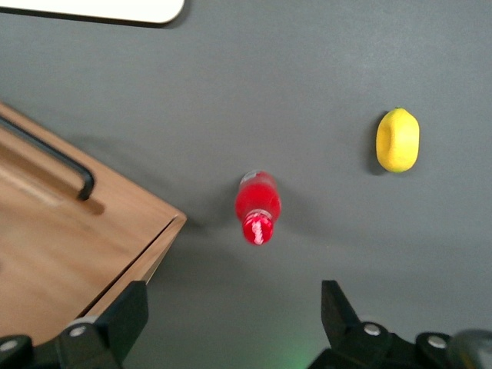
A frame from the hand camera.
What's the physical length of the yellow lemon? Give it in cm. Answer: 8.5
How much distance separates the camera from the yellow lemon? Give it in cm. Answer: 37.7
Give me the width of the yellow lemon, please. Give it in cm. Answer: 5.4
